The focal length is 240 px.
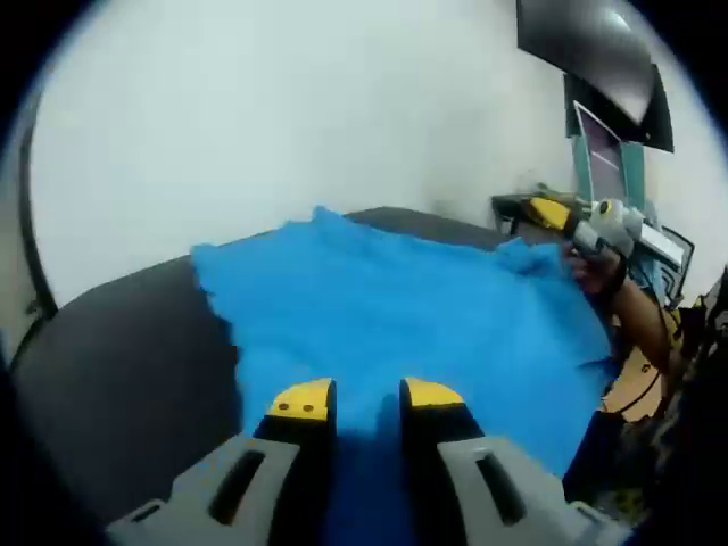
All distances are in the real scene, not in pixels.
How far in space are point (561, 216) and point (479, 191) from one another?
38.83 inches

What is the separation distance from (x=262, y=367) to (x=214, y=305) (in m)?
0.14

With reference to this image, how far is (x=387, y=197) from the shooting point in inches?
30.84

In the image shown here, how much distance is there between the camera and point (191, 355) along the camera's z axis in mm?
180

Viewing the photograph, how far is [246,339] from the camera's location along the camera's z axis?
203 millimetres

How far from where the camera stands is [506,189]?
3.969 ft

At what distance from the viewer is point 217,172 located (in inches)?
18.40

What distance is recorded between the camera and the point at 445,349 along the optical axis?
189 mm

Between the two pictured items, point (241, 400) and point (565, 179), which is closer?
point (241, 400)

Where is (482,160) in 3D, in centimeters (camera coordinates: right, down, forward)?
(56.5, -55.5, 100.4)

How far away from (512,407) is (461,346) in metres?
0.07

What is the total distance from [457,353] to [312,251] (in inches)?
11.74

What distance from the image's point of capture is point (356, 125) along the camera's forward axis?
623mm

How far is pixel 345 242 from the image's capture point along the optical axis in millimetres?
435

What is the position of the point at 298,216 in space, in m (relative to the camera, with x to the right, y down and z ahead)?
(-0.196, -0.157, 0.640)

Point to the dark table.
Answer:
(114, 354)

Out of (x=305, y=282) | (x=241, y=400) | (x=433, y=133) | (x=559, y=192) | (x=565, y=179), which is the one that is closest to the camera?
(x=241, y=400)

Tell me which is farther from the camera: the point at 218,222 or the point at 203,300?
the point at 218,222
